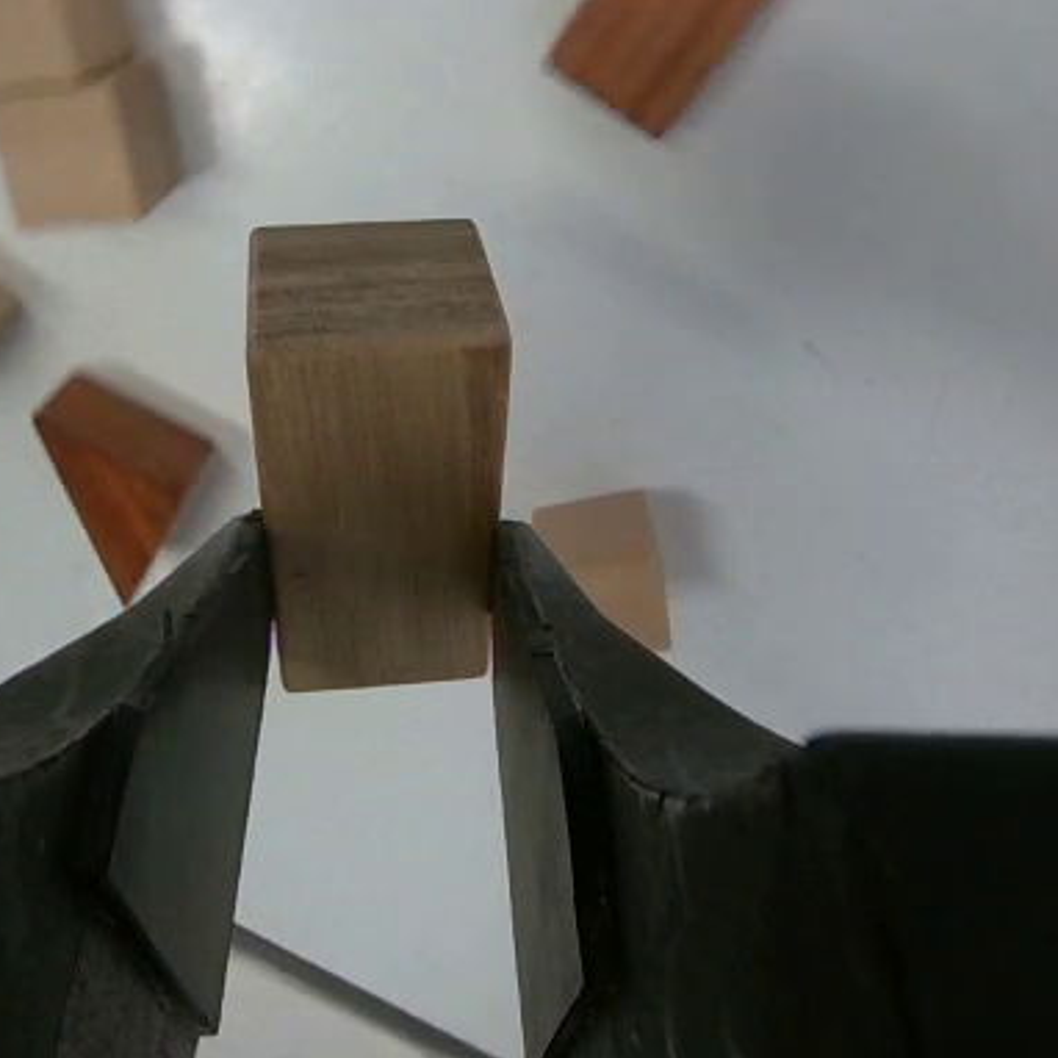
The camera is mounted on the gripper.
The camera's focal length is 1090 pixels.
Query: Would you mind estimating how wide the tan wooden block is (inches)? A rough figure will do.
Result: 1 inch
